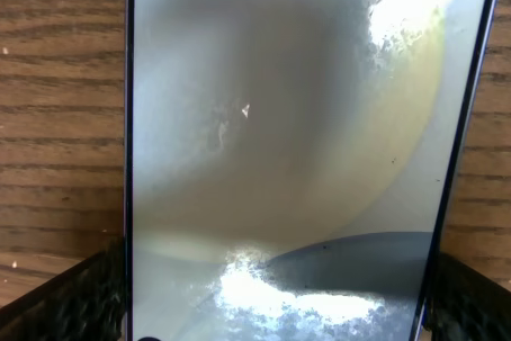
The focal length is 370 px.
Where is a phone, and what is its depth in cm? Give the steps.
Location: (306, 38)
Opposite edges: (126, 138), (463, 138)
Size in the image = 463 - 126 = 337 px
True size ~ 8.2 cm
Distance from the camera = focal length * true size / size in the image = 370 * 8.2 / 337 = 9.0 cm
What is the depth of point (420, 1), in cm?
8.0
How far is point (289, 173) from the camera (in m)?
0.090
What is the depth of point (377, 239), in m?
0.093
